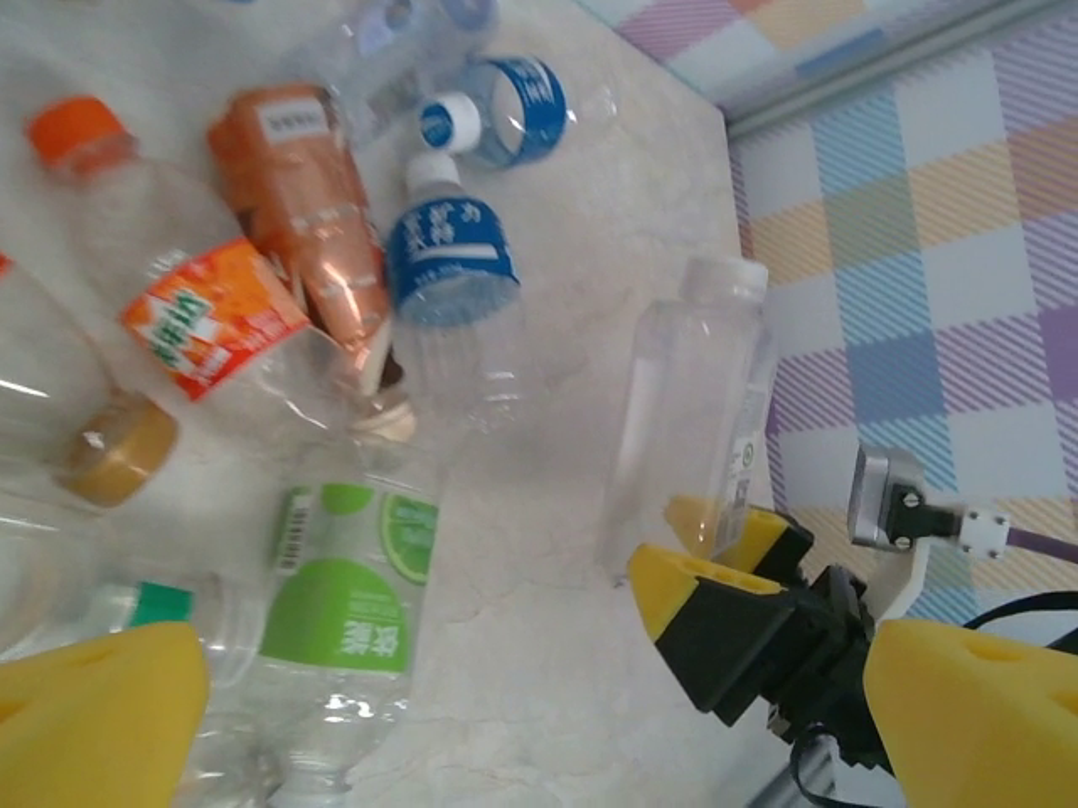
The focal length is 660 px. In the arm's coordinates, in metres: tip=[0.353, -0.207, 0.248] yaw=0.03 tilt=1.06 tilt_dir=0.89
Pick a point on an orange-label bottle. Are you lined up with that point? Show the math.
Orange-label bottle: pixel (219, 310)
Where the gripper would land if lowered straight down: (64, 616)
Error right in the image ≈ 0.019 m
Error up in the image ≈ 0.107 m
Image right, in the arm's axes = (cos(yaw), sin(yaw)) = (cos(0.03), sin(0.03)) = (1.000, 0.030)
Image up, in the arm's axes = (-sin(yaw), cos(yaw)) = (-0.030, 1.000)
Move = error right · image right + error up · image up = 0.019 · (1.000, 0.030) + 0.107 · (-0.030, 1.000) = (0.016, 0.108) m
Goal = tip + move = (0.353, -0.207) + (0.016, 0.108) = (0.369, -0.099) m
Distance to move = √(0.016² + 0.108²) = 0.109 m
Lined up (within 0.02 m)? 0.109 ≥ 0.02, so no
